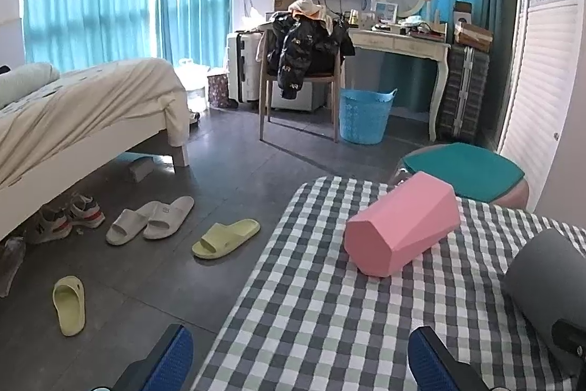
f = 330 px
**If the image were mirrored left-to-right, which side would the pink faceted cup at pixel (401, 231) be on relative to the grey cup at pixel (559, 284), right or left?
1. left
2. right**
2

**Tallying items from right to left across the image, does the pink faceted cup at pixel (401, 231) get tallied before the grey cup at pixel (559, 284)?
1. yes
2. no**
2

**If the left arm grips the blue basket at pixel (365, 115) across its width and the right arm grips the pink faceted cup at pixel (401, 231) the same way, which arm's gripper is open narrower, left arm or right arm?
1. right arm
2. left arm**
1

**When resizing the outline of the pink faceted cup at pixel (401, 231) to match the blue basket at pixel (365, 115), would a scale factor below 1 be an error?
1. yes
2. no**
1

